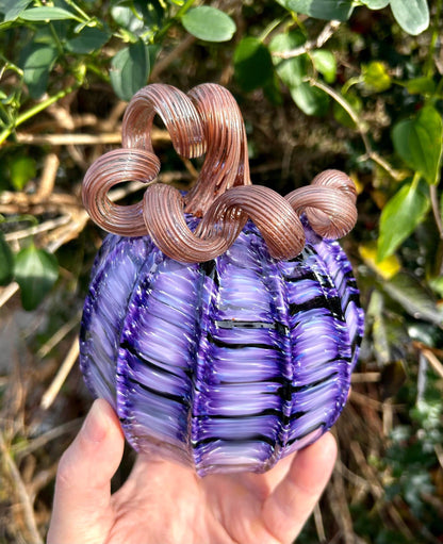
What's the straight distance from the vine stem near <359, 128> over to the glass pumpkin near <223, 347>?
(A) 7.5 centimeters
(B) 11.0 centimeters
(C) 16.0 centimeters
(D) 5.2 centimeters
C
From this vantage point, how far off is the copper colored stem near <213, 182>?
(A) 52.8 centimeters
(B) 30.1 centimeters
B
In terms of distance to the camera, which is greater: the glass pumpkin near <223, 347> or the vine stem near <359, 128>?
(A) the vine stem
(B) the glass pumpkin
A
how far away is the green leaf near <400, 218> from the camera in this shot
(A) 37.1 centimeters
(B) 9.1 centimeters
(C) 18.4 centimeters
A
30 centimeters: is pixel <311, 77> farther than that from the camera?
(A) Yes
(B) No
A
